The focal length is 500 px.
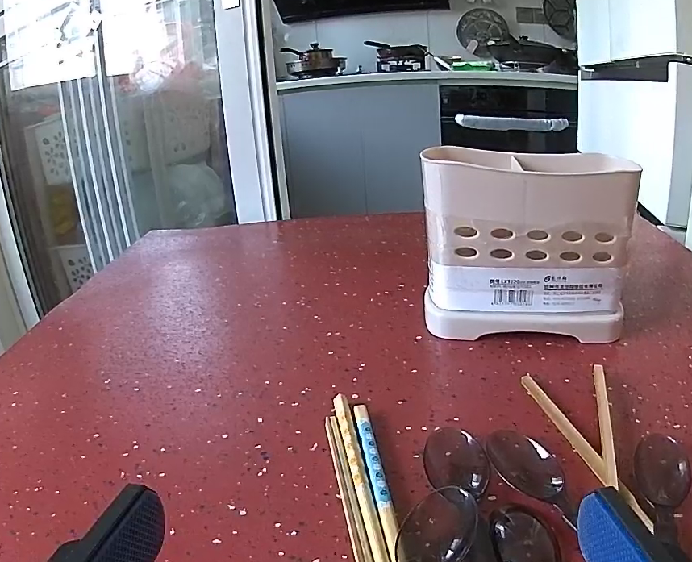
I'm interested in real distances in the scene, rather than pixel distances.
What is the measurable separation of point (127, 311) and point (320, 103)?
181.4cm

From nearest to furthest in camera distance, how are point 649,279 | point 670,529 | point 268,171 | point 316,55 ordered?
1. point 670,529
2. point 649,279
3. point 268,171
4. point 316,55

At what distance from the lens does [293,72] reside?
7.464 ft

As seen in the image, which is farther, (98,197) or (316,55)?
(316,55)

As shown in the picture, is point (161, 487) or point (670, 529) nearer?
point (670, 529)

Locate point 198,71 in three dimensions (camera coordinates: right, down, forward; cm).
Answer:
(-23.7, -34.3, 73.2)

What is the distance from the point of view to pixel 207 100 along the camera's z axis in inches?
29.73

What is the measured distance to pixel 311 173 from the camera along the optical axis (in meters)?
2.228

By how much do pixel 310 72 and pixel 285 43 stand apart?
16.57 inches

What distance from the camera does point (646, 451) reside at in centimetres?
21.2

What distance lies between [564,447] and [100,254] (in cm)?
92.6

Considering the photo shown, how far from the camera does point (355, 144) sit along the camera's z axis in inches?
83.92

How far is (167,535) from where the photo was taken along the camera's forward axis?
21.0 centimetres

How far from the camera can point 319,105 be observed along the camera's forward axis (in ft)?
6.877

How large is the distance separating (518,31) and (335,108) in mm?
1038

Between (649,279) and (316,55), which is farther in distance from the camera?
(316,55)

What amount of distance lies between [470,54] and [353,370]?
7.863ft

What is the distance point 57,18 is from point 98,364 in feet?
2.457

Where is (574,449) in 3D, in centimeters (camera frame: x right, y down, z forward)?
(12.5, 8.9, 23.9)

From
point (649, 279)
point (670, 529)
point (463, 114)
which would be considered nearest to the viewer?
point (670, 529)

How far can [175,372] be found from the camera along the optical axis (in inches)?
14.06

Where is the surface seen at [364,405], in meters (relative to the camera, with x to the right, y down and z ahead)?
(0.011, 0.073, 0.286)

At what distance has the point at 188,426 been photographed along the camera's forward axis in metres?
0.292
